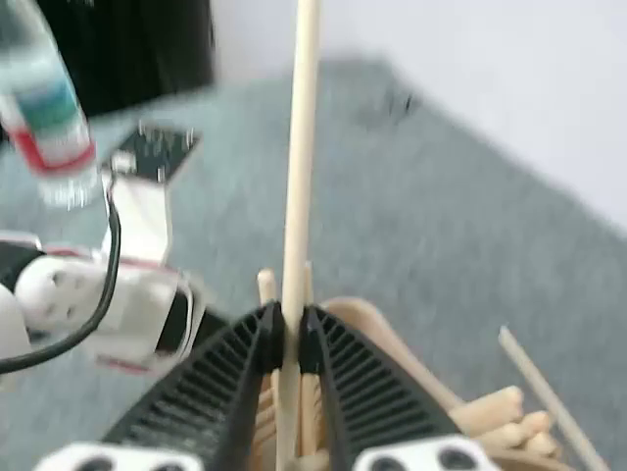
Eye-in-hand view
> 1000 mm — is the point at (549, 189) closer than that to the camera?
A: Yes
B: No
A: Yes
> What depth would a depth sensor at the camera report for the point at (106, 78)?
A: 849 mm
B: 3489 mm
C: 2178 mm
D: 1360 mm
D: 1360 mm
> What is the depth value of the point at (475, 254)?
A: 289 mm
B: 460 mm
B: 460 mm
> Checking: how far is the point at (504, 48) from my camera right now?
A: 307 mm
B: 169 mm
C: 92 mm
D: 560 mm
D: 560 mm
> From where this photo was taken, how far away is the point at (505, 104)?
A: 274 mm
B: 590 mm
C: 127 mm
B: 590 mm
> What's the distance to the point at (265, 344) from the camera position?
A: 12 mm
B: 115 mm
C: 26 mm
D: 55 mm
B: 115 mm
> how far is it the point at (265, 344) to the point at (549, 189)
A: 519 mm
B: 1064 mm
A: 519 mm
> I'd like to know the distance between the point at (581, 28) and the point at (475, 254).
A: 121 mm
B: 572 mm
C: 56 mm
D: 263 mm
D: 263 mm
